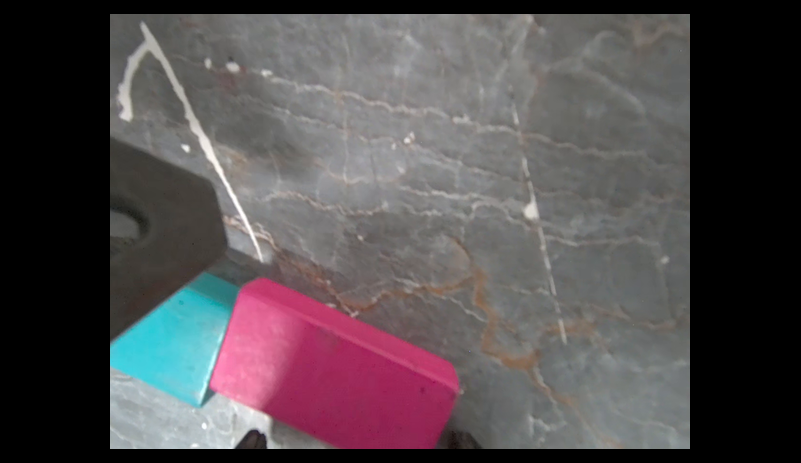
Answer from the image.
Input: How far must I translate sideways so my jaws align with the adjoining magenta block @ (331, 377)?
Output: I need to move sideways to line up with the adjoining magenta block @ (331, 377), and the move is 0.9 centimeters to the left.
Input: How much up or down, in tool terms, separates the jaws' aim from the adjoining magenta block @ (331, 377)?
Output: In the gripper frame, the vertical correction needed to align with the adjoining magenta block @ (331, 377) is 2.7 centimeters up.
